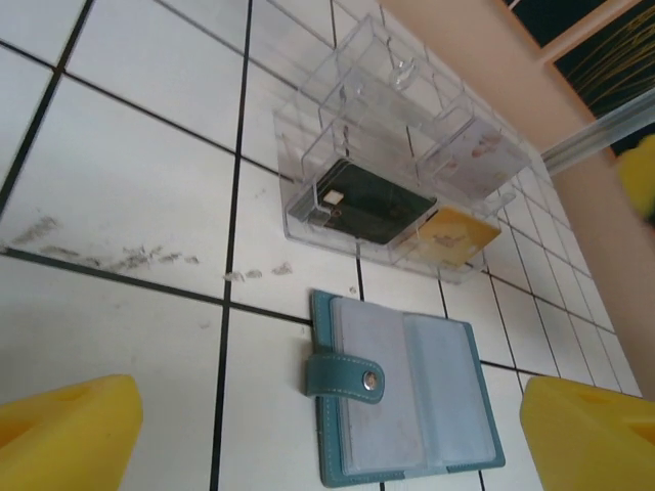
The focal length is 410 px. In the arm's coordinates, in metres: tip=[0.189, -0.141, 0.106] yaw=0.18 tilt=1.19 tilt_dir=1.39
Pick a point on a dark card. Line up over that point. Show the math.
Dark card: pixel (374, 210)
Spot straight below the gripper: (159, 442)
Error right in the image: about 0.099 m
Error up in the image: about 0.149 m
Image right, in the arm's axes = (cos(yaw), sin(yaw)) = (cos(0.18), sin(0.18)) = (0.984, 0.179)
Image up, in the arm's axes = (-sin(yaw), cos(yaw)) = (-0.179, 0.984)
Move = error right * image right + error up * image up = 0.099 * (0.984, 0.179) + 0.149 * (-0.179, 0.984) = (0.071, 0.164) m
New position = tip + move = (0.189, -0.141) + (0.071, 0.164) = (0.260, 0.023) m
Length of the move = sqrt(0.071^2 + 0.164^2) = 0.179 m
Lined up before the move (within 0.02 m)? 0.179 >= 0.02, so no
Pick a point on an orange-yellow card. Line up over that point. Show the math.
Orange-yellow card: pixel (450, 233)
Spot straight below the gripper: (159, 442)
Error right in the image: about 0.182 m
Error up in the image: about 0.165 m
Image right, in the arm's axes = (cos(yaw), sin(yaw)) = (cos(0.18), sin(0.18)) = (0.984, 0.179)
Image up, in the arm's axes = (-sin(yaw), cos(yaw)) = (-0.179, 0.984)
Move = error right * image right + error up * image up = 0.182 * (0.984, 0.179) + 0.165 * (-0.179, 0.984) = (0.150, 0.195) m
New position = tip + move = (0.189, -0.141) + (0.150, 0.195) = (0.339, 0.054) m
Length of the move = sqrt(0.150^2 + 0.195^2) = 0.246 m
Lined up before the move (within 0.02 m)? 0.246 >= 0.02, so no
